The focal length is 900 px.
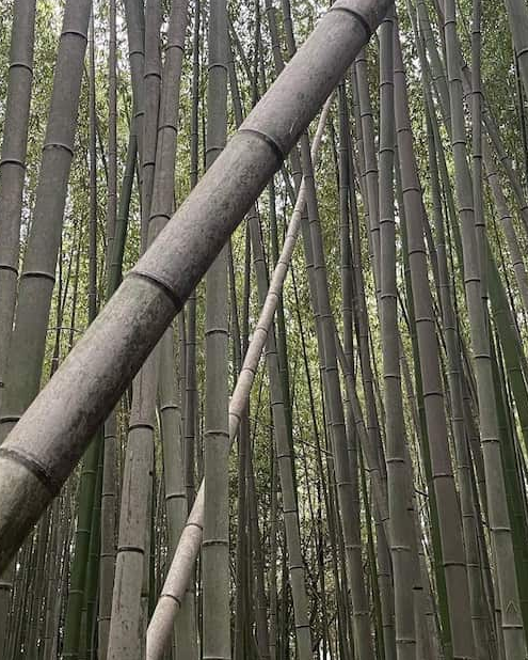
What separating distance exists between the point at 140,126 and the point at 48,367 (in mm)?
3912

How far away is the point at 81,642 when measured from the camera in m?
2.03

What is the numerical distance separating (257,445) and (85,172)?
124 inches

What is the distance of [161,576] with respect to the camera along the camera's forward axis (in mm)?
3606

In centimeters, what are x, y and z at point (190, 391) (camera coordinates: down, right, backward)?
(15, -18, -216)

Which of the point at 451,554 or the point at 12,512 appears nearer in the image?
the point at 12,512

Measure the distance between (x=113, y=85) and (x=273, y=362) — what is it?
0.79m

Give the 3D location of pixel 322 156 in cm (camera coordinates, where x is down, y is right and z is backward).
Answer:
(-91, 31, -469)

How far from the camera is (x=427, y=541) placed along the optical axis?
5726mm

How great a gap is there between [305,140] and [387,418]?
2.33 ft

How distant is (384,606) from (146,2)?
1701 mm

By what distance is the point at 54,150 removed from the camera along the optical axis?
96 cm

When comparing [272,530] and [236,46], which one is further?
[272,530]

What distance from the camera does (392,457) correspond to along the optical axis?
180cm

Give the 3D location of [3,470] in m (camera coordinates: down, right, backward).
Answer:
(0.07, -0.13, -0.46)

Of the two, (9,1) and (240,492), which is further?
(9,1)

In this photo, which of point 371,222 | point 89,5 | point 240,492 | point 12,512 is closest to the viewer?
point 12,512

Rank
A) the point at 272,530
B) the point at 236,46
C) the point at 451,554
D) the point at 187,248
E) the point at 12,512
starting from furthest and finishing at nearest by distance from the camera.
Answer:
the point at 272,530
the point at 236,46
the point at 451,554
the point at 187,248
the point at 12,512

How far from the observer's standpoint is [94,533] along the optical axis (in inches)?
78.3

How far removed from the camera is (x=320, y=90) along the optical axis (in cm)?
62

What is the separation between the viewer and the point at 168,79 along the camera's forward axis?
126 centimetres

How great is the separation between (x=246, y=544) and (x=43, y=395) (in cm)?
273

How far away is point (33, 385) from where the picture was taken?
867mm
